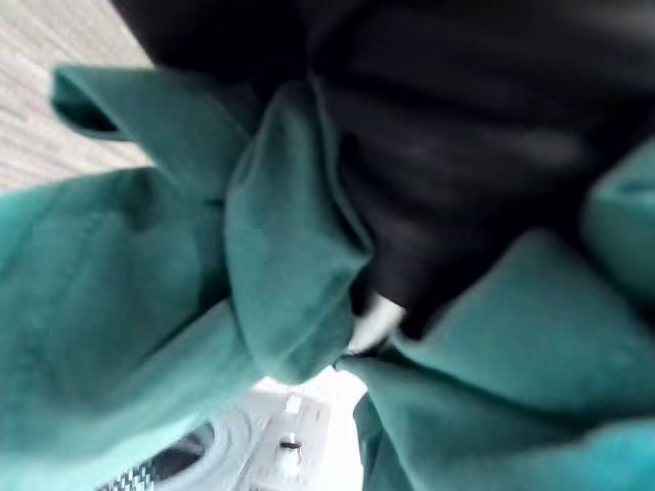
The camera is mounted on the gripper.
How far does the camera sit from the surface at (75,283)?
A. 6.7 cm
B. 1.8 cm
C. 13.0 cm
D. 3.5 cm
=> A
How far is the surface at (205,220) away from the surface at (7,389)?
A. 5.0 cm
B. 3.2 cm
=> A
From where this photo was taken, how far away is the surface at (205,220)?
A. 7.1 cm
B. 15.2 cm
C. 22.2 cm
D. 10.4 cm
=> A
How far does the camera sit from the surface at (265,169)?
A. 2.0 cm
B. 11.0 cm
C. 6.2 cm
D. 3.5 cm
=> C
Camera-to-surface at (305,295) range?
A. 1.6 cm
B. 6.6 cm
C. 2.5 cm
D. 4.1 cm
=> B
